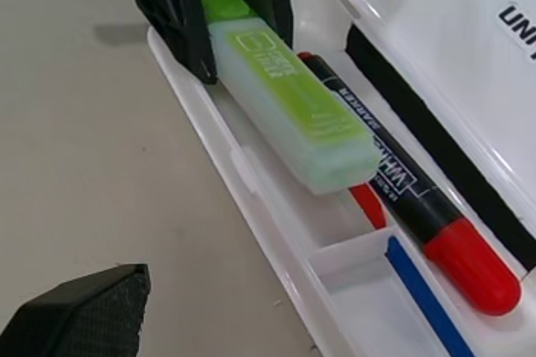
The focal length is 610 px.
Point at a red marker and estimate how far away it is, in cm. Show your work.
Location: (445, 234)
Edge pixels: (384, 202), (420, 170)
Span in pixels = sqrt((420 - 384)^2 + (202 - 170)^2) = 48 px
Physical span: about 1.7 cm
Depth = focal length * physical span / span in pixels = 610 * 1.7 / 48 = 21.6 cm
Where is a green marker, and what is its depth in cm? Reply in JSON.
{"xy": [322, 142], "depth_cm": 18.9}
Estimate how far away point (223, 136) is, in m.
0.201
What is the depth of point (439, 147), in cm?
23.2
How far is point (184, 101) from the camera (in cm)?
21.2
